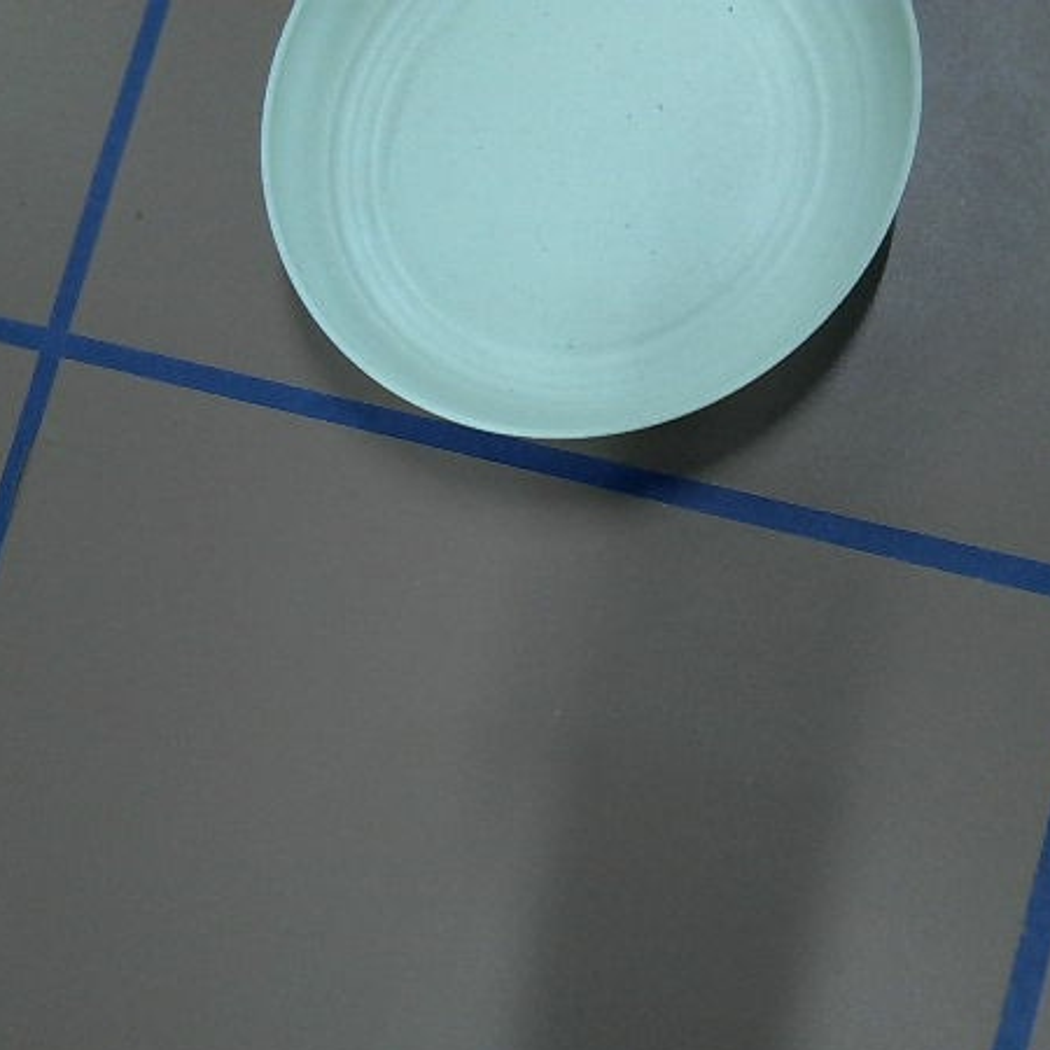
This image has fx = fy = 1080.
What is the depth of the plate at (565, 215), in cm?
37.2
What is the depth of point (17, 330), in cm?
43.4
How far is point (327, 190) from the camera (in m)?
0.39
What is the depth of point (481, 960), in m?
0.37
